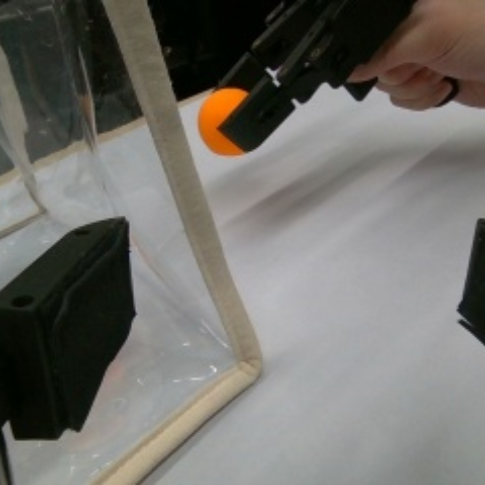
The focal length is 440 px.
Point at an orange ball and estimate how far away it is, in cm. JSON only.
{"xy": [225, 100], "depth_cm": 24.8}
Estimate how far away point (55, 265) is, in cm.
8.0
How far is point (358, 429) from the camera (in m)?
0.153
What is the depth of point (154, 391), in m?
0.179
